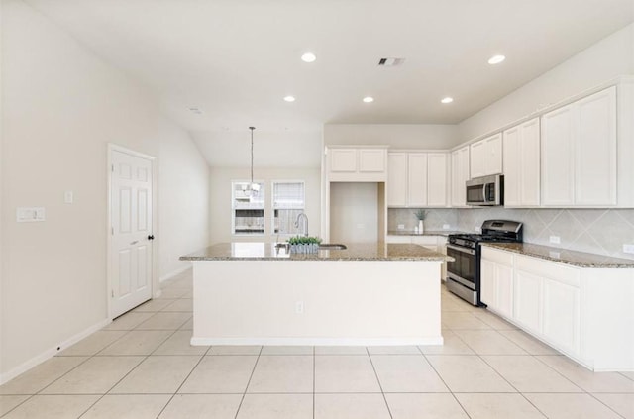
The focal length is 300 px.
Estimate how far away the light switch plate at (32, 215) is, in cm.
257.0
